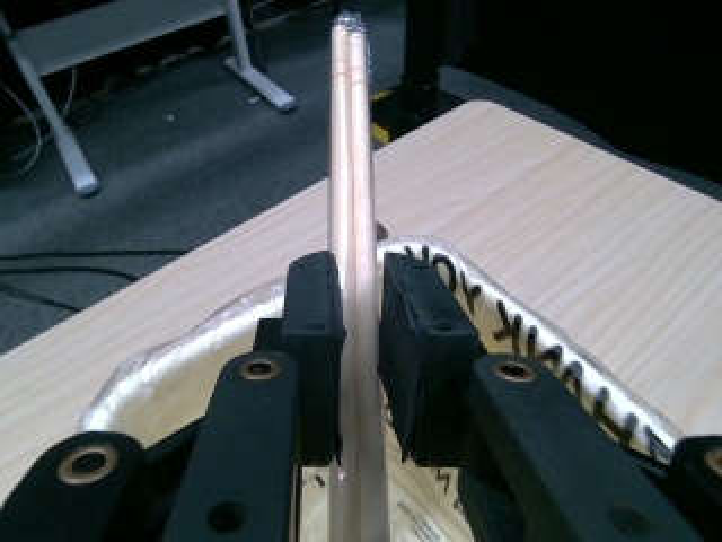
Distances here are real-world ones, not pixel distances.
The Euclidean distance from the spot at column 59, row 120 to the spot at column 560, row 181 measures 175 centimeters.
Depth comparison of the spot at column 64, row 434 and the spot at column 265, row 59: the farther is the spot at column 265, row 59.
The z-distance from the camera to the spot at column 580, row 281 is 39 centimeters.
